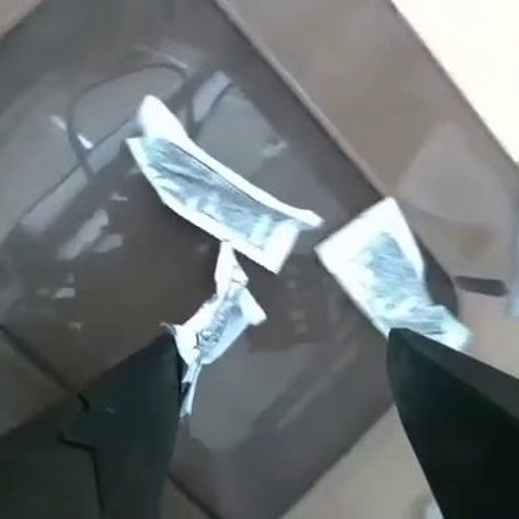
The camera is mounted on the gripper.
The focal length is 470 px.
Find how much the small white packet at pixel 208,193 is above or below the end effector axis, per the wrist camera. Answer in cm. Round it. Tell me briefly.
Should be 3 cm up.

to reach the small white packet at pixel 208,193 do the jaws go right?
No

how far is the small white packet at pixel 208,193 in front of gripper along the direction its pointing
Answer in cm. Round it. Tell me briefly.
The small white packet at pixel 208,193 is 4 cm ahead.

